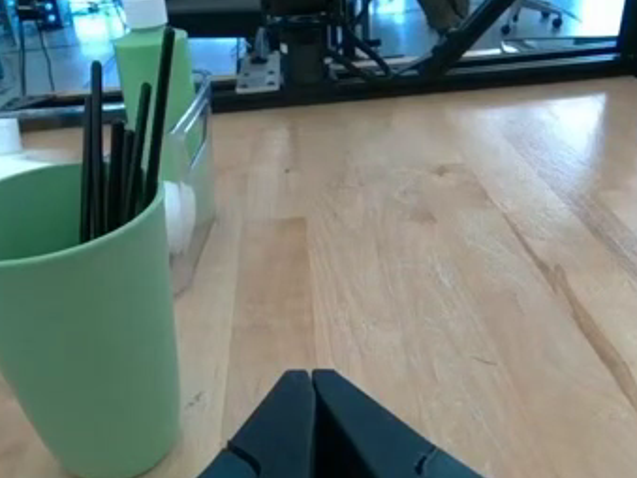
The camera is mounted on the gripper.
Depth reading at point 286,187? In centimeters, please. Number only.
52.8
For this photo, is point 25,426 or point 611,228 closer to the camera?
point 25,426
So how far away from us is point 117,46 in this picture? In centimeters, please. Number only.
37.6
How far off is point 25,236 from whoever took this picture? In centimeters, please. Number only.
25.2
Is point 634,375 nearer than 20 centimetres to the camera or not?
No
How far off is point 286,187 from point 25,236? In centimeters, please. Number only.
29.6
Checking: how far is point 634,375 from point 117,46? In centimeters, please. Number only.
34.1
